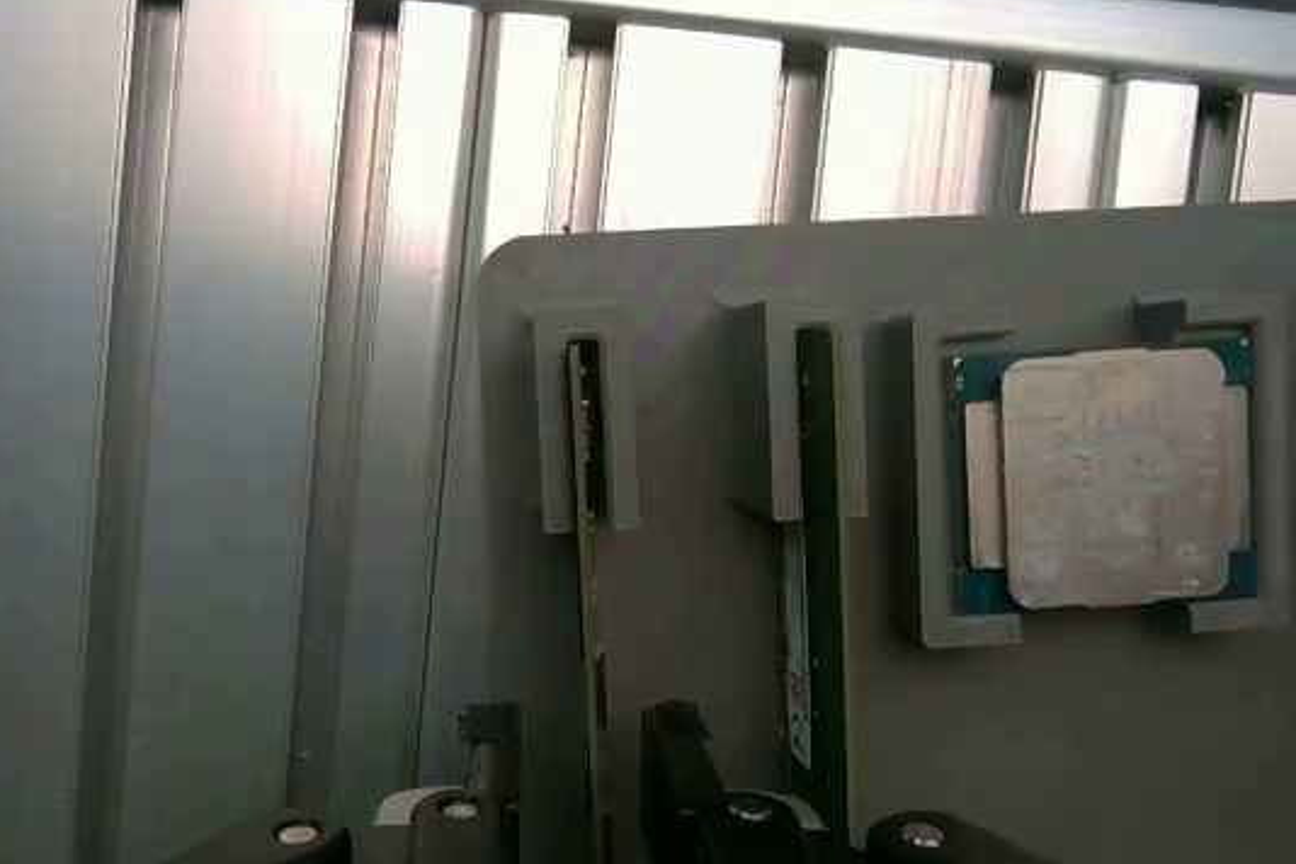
The straight-line distance between the ram located at (586, 547) and the processor located at (1093, 474) is 8.8 centimeters.
Edge to edge, the processor spans 4.9 centimeters.
Of the ram and the grey holder, the camera is farther from the grey holder.
Seen from the camera, the processor lies at a depth of 16.0 centimeters.
